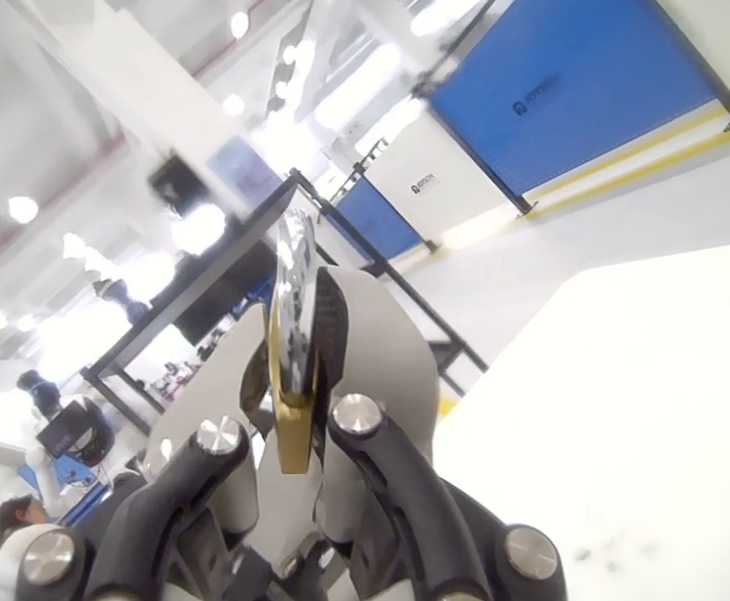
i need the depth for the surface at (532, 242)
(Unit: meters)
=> 2.97 m
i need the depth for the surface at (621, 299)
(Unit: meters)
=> 0.57 m
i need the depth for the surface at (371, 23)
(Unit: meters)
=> 4.93 m
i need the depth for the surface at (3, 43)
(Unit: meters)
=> 2.51 m
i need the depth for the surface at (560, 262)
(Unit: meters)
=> 2.48 m
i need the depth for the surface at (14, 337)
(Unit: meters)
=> 4.87 m
